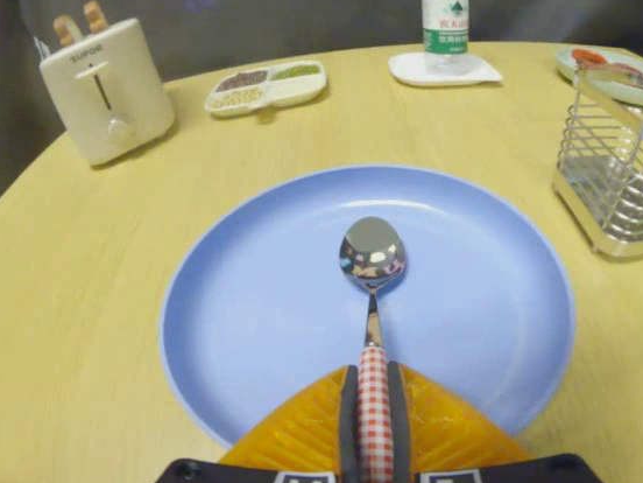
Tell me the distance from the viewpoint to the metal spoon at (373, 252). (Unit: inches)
Roughly 8.2 inches.
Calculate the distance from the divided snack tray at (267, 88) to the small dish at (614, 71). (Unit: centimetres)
approx 39.8 centimetres
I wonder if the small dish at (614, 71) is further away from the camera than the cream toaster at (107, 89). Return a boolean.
False
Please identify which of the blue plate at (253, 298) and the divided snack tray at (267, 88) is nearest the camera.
The blue plate, by the look of it.
